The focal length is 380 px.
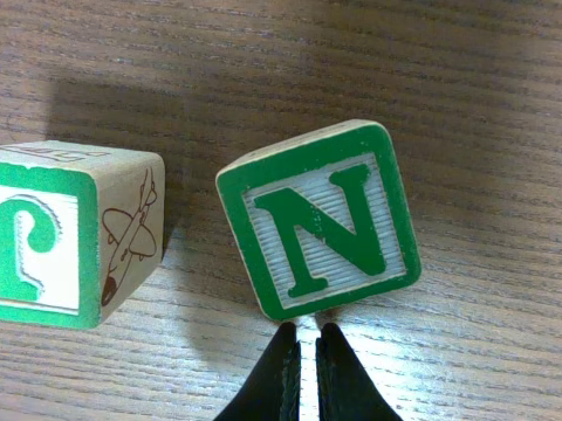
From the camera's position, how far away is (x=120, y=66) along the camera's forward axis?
92 mm

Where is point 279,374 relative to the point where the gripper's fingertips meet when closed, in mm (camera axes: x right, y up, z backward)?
(-5, 4, 25)

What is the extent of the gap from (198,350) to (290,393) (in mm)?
35

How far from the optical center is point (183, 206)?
0.098m

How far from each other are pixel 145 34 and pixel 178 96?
0.051 ft

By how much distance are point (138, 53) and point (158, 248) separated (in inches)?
1.86

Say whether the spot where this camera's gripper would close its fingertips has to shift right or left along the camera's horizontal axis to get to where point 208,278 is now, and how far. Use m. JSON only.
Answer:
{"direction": "left", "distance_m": 0.024}

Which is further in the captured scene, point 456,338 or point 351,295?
point 456,338

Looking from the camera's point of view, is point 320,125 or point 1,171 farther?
point 320,125

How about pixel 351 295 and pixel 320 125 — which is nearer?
pixel 351 295

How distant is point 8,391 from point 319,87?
0.410 feet

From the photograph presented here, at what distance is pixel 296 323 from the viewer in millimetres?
103

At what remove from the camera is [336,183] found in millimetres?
63

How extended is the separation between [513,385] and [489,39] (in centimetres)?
9.3

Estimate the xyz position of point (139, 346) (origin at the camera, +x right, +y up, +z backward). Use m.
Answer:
(-0.040, -0.039, -0.110)

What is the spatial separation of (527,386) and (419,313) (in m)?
0.039

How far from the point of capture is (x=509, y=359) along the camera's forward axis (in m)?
0.101

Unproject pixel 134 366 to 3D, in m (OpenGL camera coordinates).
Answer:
(-0.042, -0.045, -0.111)

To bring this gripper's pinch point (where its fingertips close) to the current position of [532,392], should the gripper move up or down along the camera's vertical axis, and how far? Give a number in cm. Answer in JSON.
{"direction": "down", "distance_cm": 1.8}

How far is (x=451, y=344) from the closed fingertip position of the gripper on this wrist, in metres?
0.042

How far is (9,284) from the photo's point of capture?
0.238 ft

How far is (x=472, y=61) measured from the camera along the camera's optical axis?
85 millimetres

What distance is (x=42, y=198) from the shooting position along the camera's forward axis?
0.223 feet

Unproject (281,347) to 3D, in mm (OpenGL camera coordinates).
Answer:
(0, -29, -79)

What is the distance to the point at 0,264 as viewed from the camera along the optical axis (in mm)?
72
